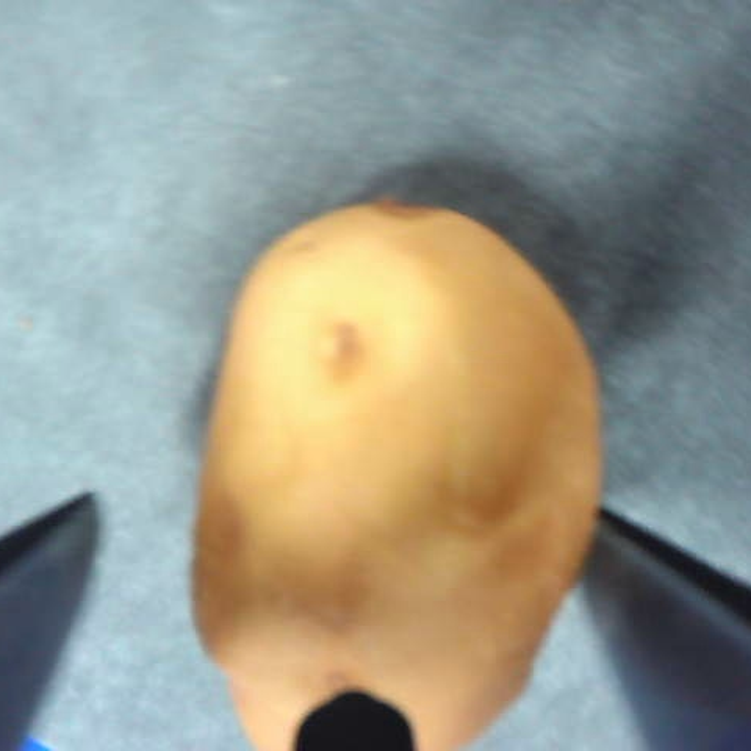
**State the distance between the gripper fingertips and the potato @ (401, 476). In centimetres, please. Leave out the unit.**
4.7

